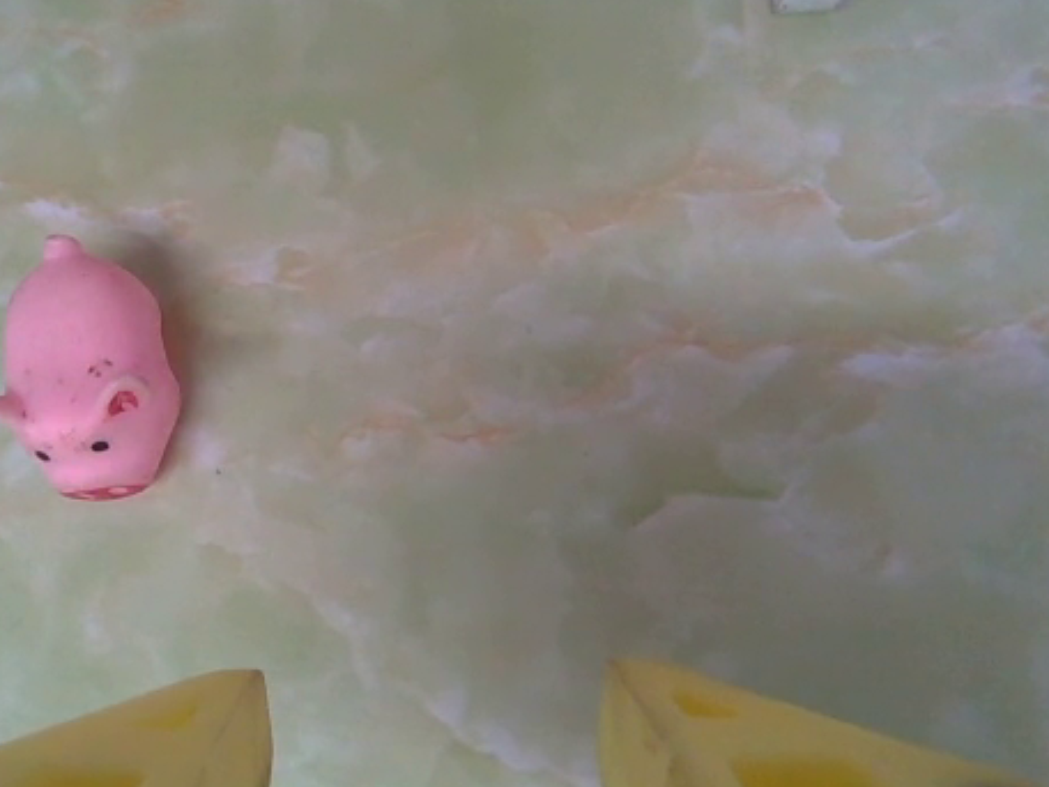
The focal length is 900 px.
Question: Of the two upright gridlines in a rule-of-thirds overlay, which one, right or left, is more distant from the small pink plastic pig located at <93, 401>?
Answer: Right.

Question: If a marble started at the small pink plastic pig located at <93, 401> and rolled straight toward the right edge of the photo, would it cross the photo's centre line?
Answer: Yes.

